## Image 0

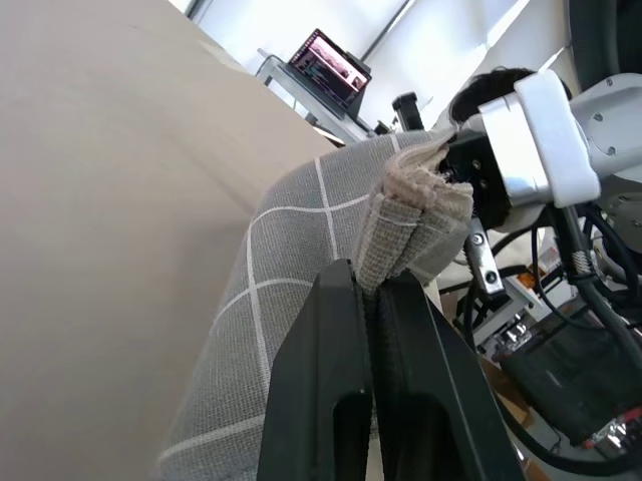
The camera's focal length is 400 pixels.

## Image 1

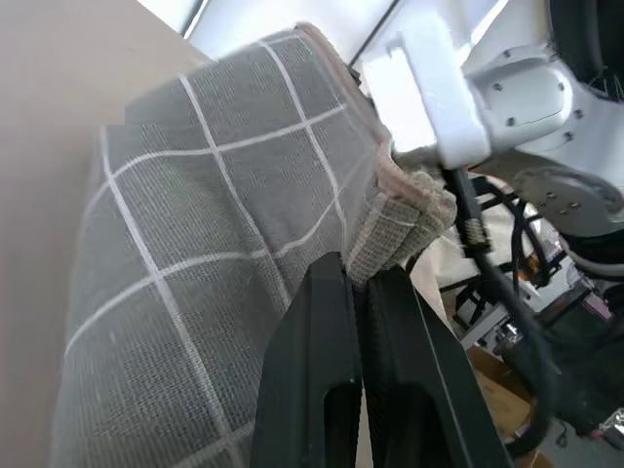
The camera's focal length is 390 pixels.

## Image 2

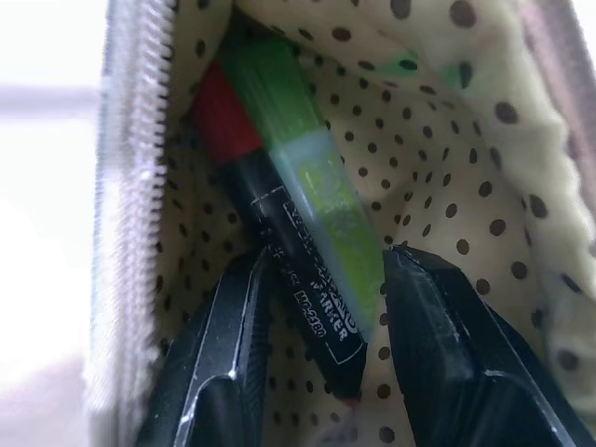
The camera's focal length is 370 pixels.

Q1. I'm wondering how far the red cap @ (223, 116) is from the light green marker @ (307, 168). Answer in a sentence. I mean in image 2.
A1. It comes to 0.028 meters.

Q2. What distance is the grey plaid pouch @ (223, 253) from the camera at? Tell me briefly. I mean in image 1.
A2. About 0.127 meters from the camera.

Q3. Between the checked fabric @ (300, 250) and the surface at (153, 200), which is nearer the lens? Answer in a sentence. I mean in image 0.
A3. The checked fabric @ (300, 250) sits closer.

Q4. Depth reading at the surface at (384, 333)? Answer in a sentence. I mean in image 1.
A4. I'd say 0.066 meters.

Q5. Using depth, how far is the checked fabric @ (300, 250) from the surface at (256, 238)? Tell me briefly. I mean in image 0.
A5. 0.020 meters or so.

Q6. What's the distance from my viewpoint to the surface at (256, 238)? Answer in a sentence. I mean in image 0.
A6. I'd say 0.148 meters.

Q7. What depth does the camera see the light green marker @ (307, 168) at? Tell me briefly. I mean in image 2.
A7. 0.107 meters from the camera.

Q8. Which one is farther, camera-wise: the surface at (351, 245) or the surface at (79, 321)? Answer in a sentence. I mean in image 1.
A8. I think the surface at (79, 321).

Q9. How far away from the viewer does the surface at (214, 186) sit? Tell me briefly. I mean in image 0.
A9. 0.243 meters or so.

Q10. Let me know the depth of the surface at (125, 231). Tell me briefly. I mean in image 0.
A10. 0.160 meters.

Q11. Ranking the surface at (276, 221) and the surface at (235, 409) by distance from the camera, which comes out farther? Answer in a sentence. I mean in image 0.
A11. My answer is the surface at (276, 221).

